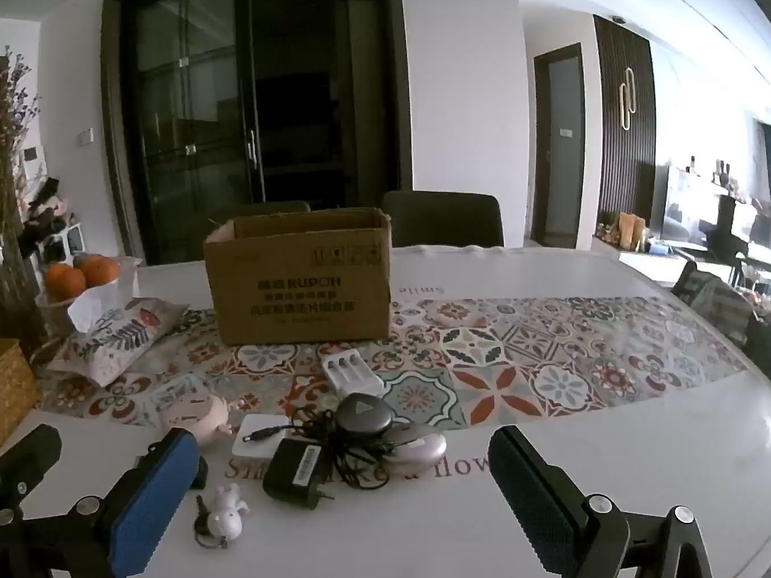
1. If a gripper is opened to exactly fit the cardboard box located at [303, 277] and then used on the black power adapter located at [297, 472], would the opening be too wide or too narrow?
too wide
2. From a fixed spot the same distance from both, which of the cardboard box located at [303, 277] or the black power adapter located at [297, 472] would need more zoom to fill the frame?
the black power adapter
